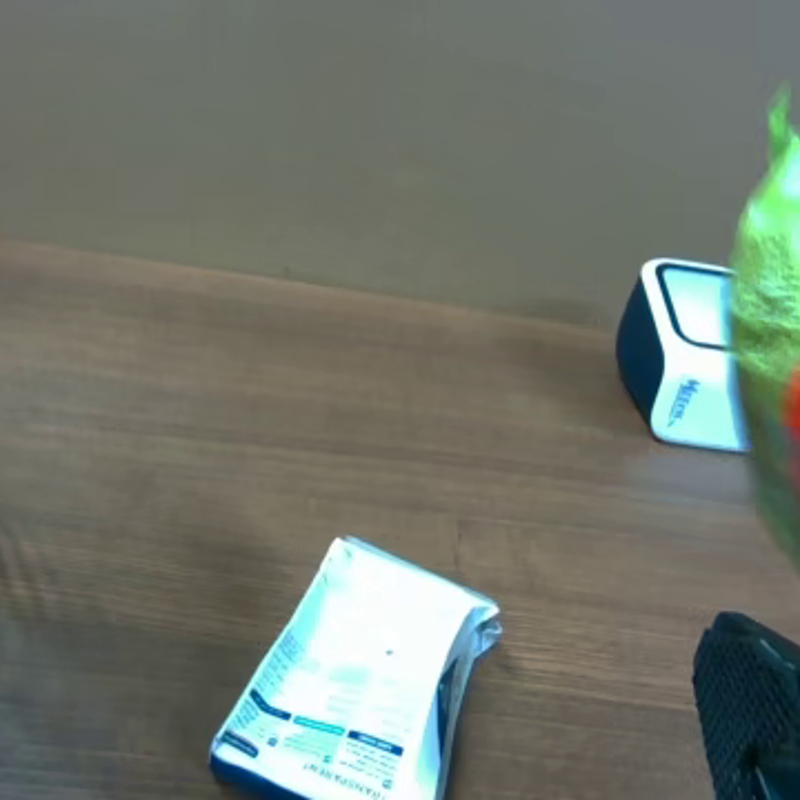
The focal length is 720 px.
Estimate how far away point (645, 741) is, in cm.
28.8
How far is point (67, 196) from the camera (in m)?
0.602
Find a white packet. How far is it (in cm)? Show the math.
Location: (336, 732)
Edges: (271, 651), (454, 733)
Span in pixels = sqrt((454 - 271)^2 + (733 - 651)^2) = 201 px
Physical span: about 7.2 cm
Distance = focal length * physical span / span in pixels = 720 * 7.2 / 201 = 25.8 cm
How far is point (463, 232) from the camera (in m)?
0.592
